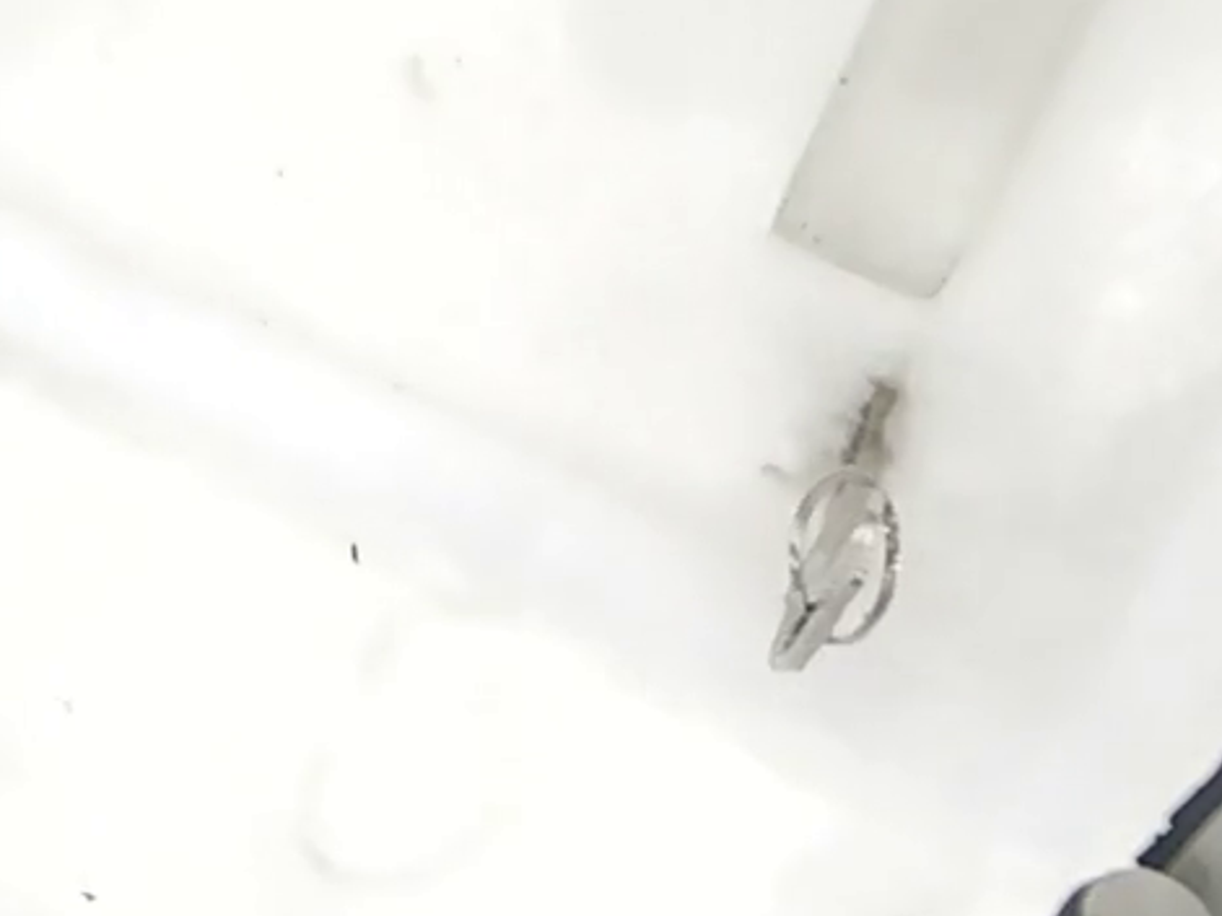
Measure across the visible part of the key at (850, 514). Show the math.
Physical span ≈ 3.4 cm
Endpoints: (828, 648), (872, 384)
Span in the image = sqrt((872 - 828)^2 + (648 - 384)^2) = 268 px
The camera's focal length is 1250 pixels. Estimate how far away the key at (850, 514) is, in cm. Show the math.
Distance = focal length * physical span / span in the image = 1250 * 3.4 / 268 = 15.9 cm
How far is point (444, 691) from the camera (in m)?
0.233
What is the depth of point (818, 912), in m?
0.225
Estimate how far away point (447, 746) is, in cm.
23.7
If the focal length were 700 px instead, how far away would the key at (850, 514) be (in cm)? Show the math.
Distance = focal length * physical span / span in the image = 700 * 3.4 / 268 = 8.9 cm
